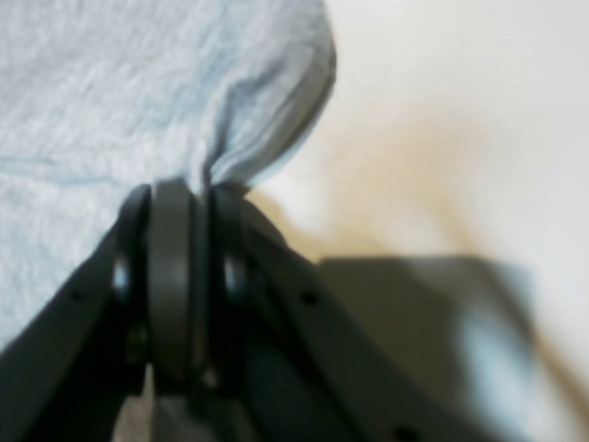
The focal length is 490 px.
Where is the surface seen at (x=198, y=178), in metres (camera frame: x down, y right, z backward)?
(-0.010, -0.022, -0.112)

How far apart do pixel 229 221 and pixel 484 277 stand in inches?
2.20

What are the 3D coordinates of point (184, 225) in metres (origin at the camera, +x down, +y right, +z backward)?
(0.001, -0.022, -0.095)

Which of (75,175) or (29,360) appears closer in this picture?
(29,360)

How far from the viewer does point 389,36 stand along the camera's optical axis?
0.376 ft

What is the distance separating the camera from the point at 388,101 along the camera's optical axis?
11.4 centimetres

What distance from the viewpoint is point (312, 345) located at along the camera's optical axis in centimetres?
7.3

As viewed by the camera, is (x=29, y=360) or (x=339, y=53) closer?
(x=29, y=360)

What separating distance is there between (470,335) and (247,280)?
5.4cm

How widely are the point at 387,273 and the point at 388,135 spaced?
0.030m

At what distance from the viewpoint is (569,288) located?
0.110 metres

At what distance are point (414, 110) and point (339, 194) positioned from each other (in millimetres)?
23

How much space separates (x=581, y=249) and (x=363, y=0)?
2.69 inches

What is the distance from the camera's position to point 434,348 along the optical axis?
116 mm

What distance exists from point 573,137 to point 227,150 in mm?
68

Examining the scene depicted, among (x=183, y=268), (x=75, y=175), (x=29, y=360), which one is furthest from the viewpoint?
(x=75, y=175)

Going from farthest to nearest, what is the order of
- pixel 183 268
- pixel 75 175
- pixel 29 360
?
pixel 75 175 > pixel 183 268 > pixel 29 360

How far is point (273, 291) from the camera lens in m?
0.086

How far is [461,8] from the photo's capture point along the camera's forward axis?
0.113 m

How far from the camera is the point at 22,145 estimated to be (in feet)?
0.408

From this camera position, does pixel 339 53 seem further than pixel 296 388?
Yes

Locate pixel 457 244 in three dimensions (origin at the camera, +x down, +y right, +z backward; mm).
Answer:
(5, 34, -114)

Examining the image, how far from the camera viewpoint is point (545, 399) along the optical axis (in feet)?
0.367
